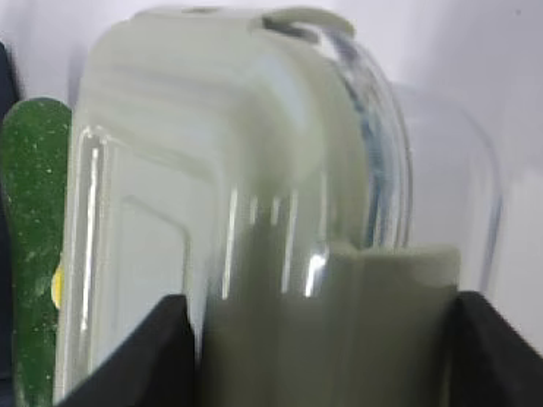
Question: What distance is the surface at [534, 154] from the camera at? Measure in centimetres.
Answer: Its depth is about 16.2 cm.

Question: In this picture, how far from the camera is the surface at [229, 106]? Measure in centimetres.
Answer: About 10.6 cm.

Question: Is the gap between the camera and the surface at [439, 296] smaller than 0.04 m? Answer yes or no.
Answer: No.

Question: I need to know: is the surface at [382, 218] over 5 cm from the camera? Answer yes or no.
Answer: Yes.

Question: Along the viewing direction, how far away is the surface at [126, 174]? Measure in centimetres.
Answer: That's 13.9 cm.

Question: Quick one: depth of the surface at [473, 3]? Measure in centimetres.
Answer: About 17.4 cm from the camera.

